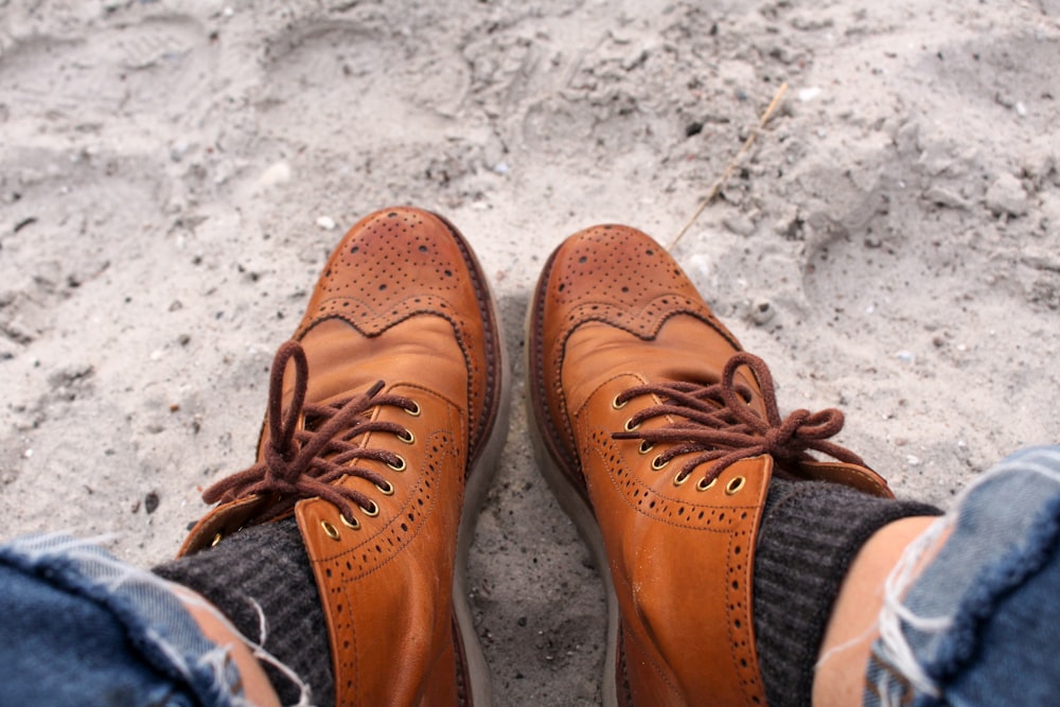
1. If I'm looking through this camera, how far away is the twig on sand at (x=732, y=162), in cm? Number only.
68.5
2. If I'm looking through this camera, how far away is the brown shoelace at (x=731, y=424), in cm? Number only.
53.3
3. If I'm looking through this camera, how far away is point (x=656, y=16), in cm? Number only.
72.9
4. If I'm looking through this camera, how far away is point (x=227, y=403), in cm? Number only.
62.9
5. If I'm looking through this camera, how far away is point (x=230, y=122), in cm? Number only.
71.2
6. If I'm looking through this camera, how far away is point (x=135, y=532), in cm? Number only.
59.5
